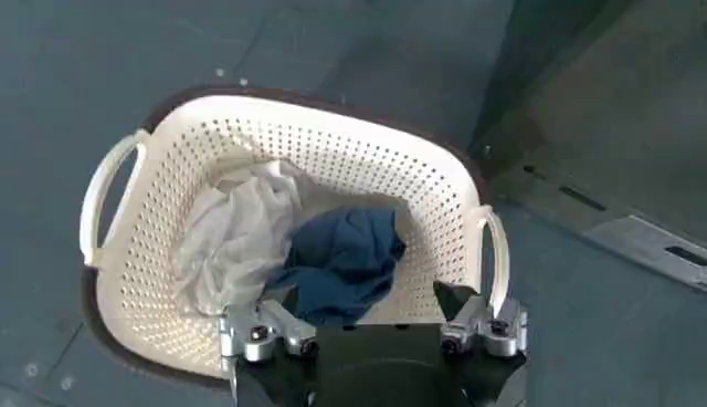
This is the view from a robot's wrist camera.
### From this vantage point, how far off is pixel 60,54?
Around 19.1 inches.

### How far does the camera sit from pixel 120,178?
Approximately 16.3 inches.

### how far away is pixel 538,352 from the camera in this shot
The depth is 15.9 inches.

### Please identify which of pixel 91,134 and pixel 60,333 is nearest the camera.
It's pixel 60,333.

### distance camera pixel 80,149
17.4 inches from the camera.

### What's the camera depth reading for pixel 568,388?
15.5 inches or so.

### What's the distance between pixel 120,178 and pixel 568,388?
Around 21.7 inches.

